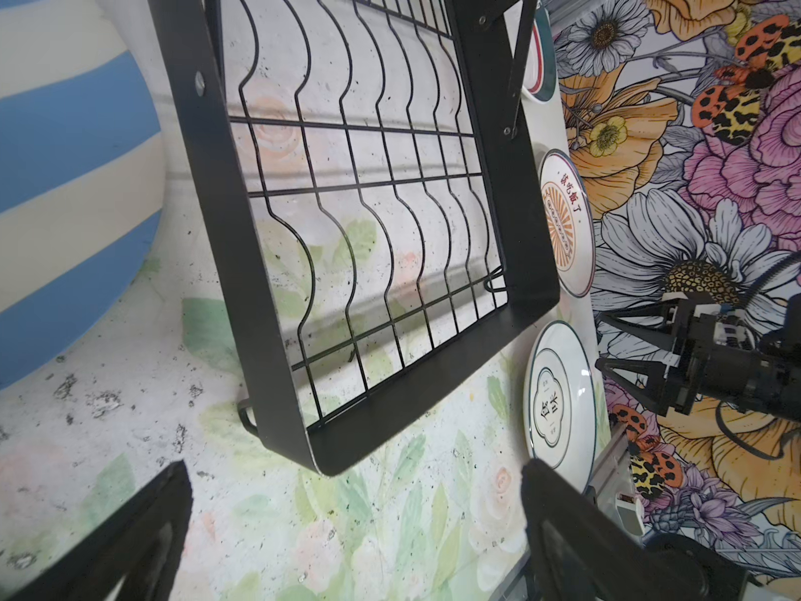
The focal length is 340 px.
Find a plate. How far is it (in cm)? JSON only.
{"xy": [562, 189], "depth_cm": 51.7}
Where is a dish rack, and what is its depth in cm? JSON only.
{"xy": [352, 115], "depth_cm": 25.2}
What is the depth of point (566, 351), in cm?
47.9
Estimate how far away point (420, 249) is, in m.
0.289
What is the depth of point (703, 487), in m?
0.546
